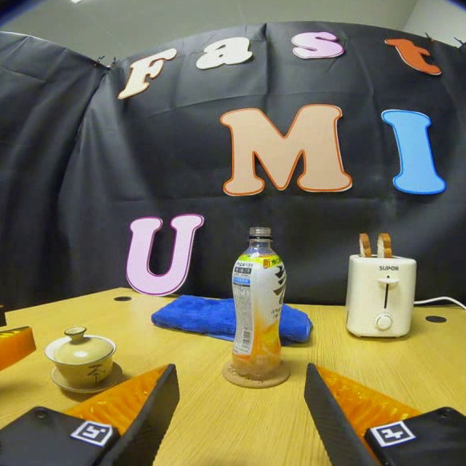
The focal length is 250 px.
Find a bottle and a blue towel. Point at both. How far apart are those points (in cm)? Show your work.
Bottle: at (259, 271), depth ≈ 25.1 cm
Blue towel: at (194, 315), depth ≈ 46.2 cm
Difference in the image plane ≈ 15.2 cm
Depth difference = 46.2 − 25.1 = 21.1 cm
Total distance = √(difference in the image plane² + depth difference²) = √(15.2² + 21.1²) = 26.0 cm
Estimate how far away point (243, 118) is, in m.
0.65
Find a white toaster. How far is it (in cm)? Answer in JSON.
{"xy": [379, 276], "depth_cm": 36.3}
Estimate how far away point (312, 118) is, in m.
0.57
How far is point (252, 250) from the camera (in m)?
0.26
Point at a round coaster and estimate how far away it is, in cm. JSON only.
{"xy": [280, 376], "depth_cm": 27.6}
